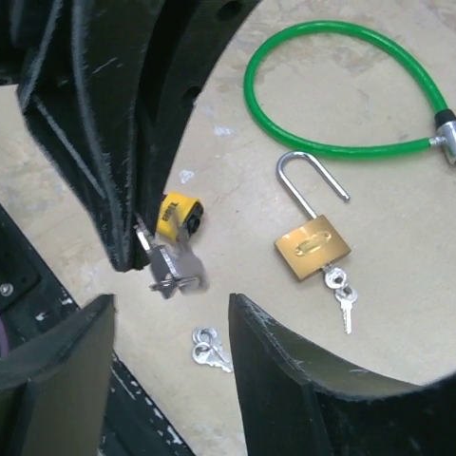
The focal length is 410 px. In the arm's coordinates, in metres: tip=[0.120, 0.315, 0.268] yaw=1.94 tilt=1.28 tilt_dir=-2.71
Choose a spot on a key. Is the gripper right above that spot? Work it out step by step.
Key: at (345, 294)
Spot straight below the gripper: (231, 385)
Offset right in the picture ≈ 0.110 m
Offset up in the picture ≈ 0.076 m
Picture right, in the arm's axes = (cos(yaw), sin(yaw)) = (cos(1.94), sin(1.94)) = (-0.361, 0.933)
Picture up, in the arm's axes = (-sin(yaw), cos(yaw)) = (-0.933, -0.361)
Move = offset right × picture right + offset up × picture up = 0.110 × (-0.361, 0.933) + 0.076 × (-0.933, -0.361) = (-0.111, 0.075) m
Target = tip + move = (0.120, 0.315) + (-0.111, 0.075) = (0.009, 0.390) m
Length of the move = √((-0.111)² + 0.075²) = 0.134 m
Lined up (within 0.02 m)? 0.134 ≥ 0.02, so no
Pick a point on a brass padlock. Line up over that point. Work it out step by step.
Brass padlock: at (312, 246)
Spot straight below the gripper: (231, 385)
Offset right in the picture ≈ 0.085 m
Offset up in the picture ≈ 0.119 m
Picture right, in the arm's axes = (cos(yaw), sin(yaw)) = (cos(1.94), sin(1.94)) = (-0.361, 0.933)
Picture up, in the arm's axes = (-sin(yaw), cos(yaw)) = (-0.933, -0.361)
Move = offset right × picture right + offset up × picture up = 0.085 × (-0.361, 0.933) + 0.119 × (-0.933, -0.361) = (-0.142, 0.036) m
Target = tip + move = (0.120, 0.315) + (-0.142, 0.036) = (-0.022, 0.351) m
Length of the move = √((-0.142)² + 0.036²) = 0.146 m
Lined up before moving (within 0.02 m)? 0.146 ≥ 0.02, so no
